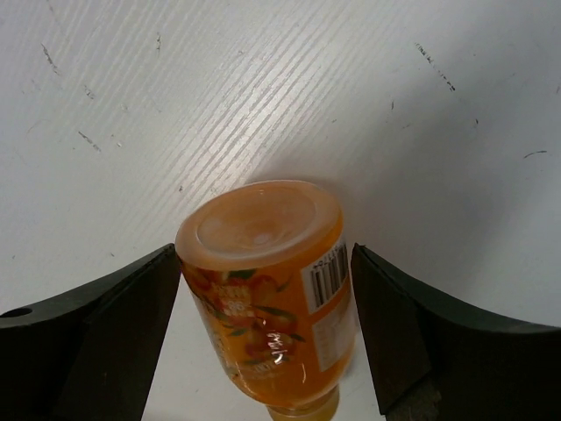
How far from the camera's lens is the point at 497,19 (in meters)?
0.14

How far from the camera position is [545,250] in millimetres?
160

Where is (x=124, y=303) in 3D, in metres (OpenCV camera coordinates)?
(-0.043, 0.024, 0.093)

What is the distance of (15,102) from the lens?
18.0cm

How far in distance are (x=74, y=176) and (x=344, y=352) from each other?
0.17 metres

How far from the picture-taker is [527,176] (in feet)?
0.50

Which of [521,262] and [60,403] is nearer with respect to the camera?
[60,403]

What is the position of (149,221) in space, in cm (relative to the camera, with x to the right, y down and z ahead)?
(-7.2, 0.3, 18.8)

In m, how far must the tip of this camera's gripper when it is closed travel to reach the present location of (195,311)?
0.08

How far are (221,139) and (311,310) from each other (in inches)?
3.71

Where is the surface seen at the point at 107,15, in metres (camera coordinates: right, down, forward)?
(-0.082, -0.095, 0.160)

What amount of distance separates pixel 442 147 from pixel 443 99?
0.02m

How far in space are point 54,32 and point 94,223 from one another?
0.10 meters

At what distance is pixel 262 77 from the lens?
158 millimetres

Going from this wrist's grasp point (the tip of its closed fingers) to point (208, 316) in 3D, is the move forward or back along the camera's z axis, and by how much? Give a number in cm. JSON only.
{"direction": "back", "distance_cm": 2.1}

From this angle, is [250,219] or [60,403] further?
[250,219]

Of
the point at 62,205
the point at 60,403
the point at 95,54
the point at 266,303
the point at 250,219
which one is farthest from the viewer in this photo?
the point at 62,205

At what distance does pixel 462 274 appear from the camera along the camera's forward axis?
0.557 feet

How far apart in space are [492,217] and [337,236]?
0.281 ft

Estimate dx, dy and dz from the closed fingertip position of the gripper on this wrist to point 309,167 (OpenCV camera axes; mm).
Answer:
(20, -40, 17)

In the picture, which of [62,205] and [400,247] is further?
[62,205]

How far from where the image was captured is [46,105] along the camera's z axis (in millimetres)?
178

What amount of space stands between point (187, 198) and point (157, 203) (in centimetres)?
1.8

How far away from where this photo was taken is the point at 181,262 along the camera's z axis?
0.13m

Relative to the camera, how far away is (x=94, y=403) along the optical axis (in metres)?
0.08

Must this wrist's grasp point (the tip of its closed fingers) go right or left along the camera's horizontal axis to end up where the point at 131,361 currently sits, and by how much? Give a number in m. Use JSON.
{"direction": "left", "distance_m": 0.037}

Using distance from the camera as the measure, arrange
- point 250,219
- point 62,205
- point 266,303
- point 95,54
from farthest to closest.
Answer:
point 62,205, point 95,54, point 250,219, point 266,303
